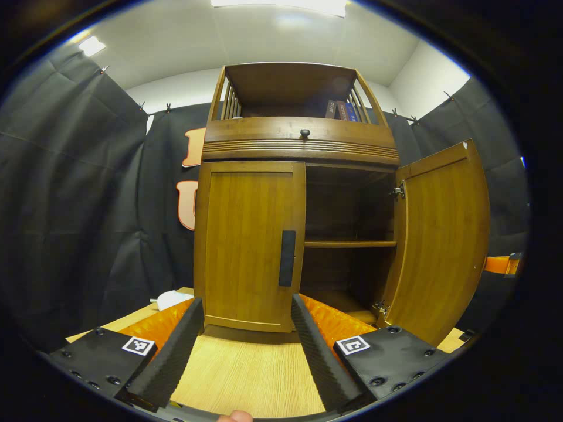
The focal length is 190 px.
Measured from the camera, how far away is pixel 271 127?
490mm

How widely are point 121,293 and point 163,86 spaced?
243.9cm

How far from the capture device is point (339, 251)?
2.666ft

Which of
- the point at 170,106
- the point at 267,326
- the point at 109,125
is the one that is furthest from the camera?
the point at 170,106

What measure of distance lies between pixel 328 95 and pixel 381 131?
19.85 inches

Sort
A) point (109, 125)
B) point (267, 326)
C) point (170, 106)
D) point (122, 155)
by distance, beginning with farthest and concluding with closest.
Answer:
point (170, 106), point (122, 155), point (109, 125), point (267, 326)

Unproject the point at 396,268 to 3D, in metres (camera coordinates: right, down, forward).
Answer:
(0.328, 0.173, 0.431)

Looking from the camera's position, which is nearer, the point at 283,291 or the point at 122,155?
the point at 283,291

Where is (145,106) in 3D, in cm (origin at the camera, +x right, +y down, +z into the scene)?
(-101.7, -97.3, 97.7)

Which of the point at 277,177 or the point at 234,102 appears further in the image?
the point at 234,102

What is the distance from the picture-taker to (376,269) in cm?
55.9

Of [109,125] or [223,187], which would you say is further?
[109,125]

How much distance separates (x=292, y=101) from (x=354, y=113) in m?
0.361

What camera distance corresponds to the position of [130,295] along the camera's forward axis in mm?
730

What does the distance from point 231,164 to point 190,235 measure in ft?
2.322

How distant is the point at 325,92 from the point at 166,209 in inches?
46.79

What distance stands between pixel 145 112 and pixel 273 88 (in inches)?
39.46

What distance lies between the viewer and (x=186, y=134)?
1009mm

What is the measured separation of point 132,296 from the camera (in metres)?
0.740

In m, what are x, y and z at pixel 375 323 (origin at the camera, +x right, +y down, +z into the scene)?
(0.315, 0.385, 0.430)

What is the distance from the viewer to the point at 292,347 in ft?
1.504

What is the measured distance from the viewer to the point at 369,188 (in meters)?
0.678

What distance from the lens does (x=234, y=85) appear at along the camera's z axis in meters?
0.735
